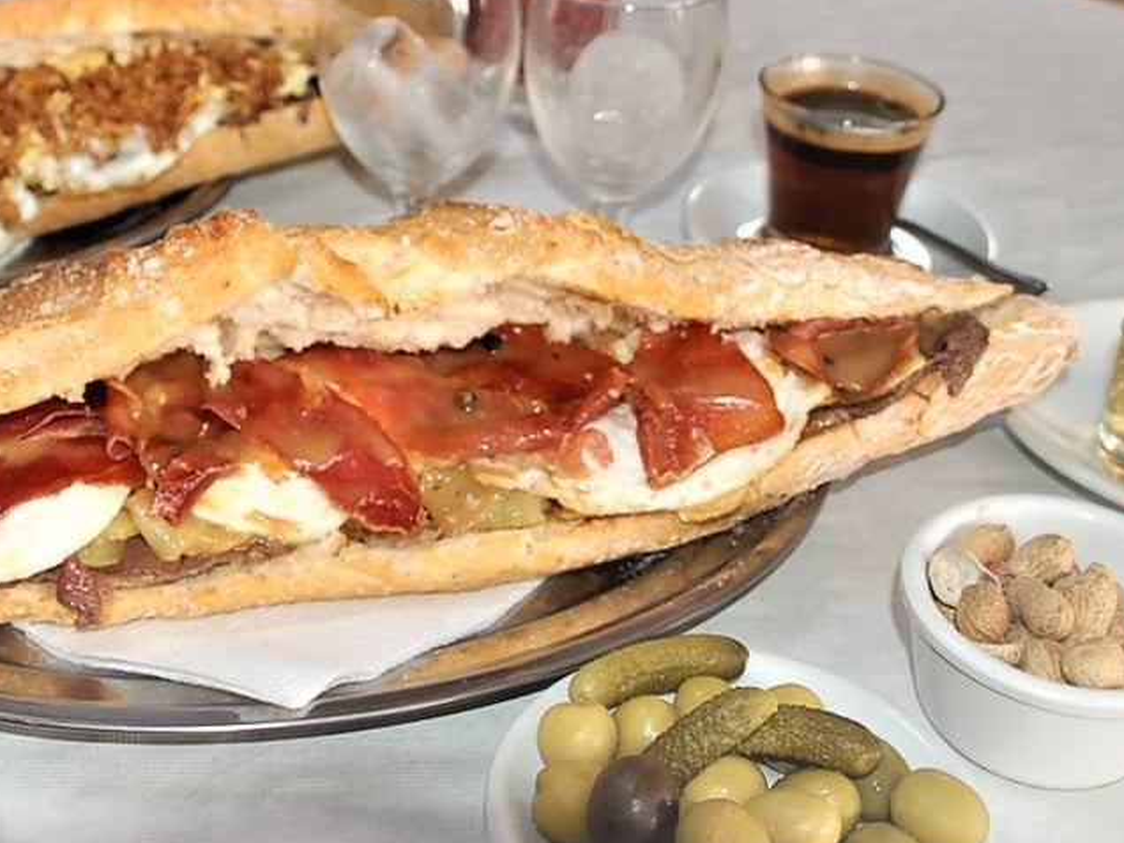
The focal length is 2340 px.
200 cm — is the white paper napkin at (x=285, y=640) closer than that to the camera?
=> Yep
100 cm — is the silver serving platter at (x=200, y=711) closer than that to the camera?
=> Yep
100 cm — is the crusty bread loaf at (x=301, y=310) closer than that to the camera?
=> Yep
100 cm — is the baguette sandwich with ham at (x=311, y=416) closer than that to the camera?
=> Yep
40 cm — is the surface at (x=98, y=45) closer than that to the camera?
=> Nope
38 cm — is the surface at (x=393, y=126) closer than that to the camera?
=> Nope
